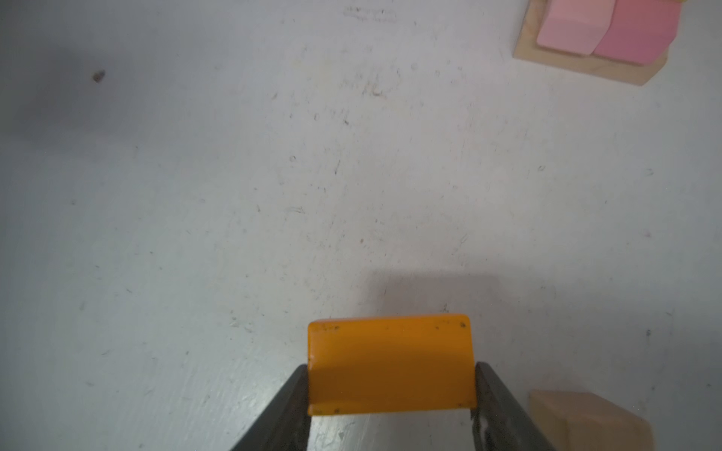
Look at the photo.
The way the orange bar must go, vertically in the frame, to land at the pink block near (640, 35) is up.
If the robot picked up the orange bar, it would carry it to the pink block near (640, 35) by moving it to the right in the frame.
